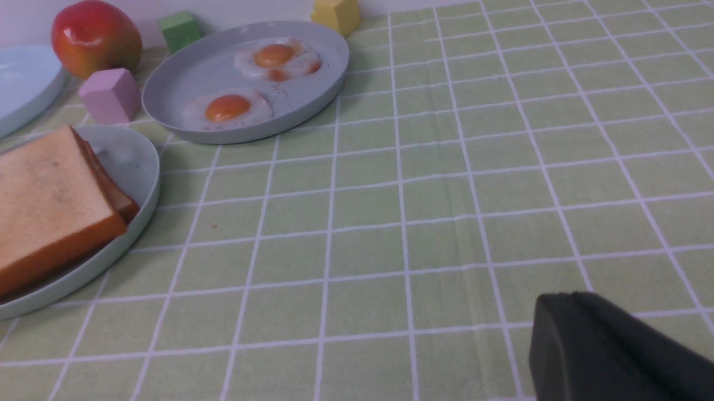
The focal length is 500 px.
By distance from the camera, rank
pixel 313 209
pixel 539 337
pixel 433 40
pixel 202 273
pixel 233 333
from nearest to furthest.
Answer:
pixel 539 337, pixel 233 333, pixel 202 273, pixel 313 209, pixel 433 40

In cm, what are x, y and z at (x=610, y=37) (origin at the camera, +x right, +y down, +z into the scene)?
(20.7, -14.8, 43.5)

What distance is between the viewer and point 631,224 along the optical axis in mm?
292

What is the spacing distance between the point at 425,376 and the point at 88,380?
179mm

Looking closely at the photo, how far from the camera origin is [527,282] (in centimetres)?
27.5

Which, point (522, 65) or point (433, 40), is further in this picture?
point (433, 40)

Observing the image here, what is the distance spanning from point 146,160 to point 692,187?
37.6 centimetres

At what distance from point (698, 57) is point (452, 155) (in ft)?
0.716

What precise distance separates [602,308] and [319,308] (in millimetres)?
205

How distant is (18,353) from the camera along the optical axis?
11.43 inches

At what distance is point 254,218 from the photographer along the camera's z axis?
1.124 feet

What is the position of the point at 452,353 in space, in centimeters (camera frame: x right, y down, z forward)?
(4.2, 7.2, 25.2)

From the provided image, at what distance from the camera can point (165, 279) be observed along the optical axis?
31.5 cm

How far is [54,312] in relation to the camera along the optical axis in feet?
1.011

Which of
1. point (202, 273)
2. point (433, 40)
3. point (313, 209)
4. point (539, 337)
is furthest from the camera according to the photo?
point (433, 40)

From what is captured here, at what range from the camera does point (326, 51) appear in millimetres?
482

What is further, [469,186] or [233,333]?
[469,186]

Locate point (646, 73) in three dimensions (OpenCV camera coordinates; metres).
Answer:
(0.215, -0.105, 0.392)

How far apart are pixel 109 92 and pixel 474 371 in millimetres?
377

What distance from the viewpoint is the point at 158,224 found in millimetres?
352

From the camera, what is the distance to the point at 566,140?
35.1 centimetres

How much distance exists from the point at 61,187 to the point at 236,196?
0.359ft

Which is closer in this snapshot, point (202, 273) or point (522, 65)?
point (202, 273)
